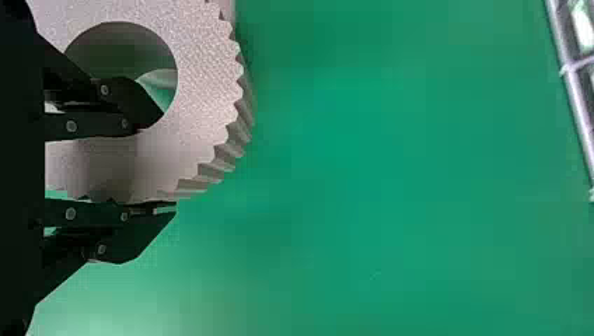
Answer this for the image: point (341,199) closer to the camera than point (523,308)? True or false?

true

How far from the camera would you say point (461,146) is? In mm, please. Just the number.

340

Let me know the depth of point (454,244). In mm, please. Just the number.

325

